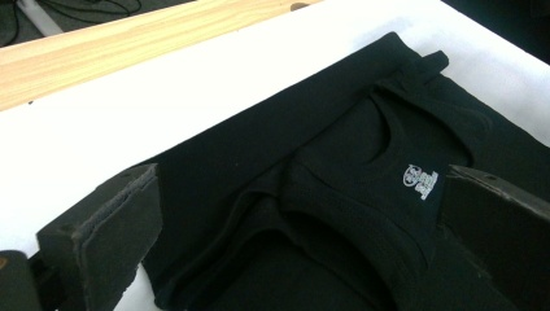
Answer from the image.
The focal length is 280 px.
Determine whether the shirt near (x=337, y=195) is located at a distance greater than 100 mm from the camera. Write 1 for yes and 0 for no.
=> 1
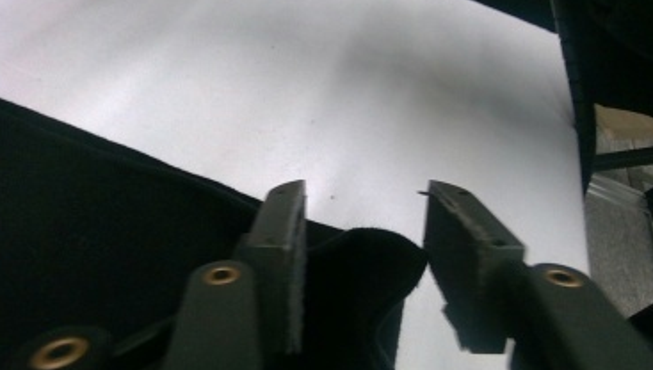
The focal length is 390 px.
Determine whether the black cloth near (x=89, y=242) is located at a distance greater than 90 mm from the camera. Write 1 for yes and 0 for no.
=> 1
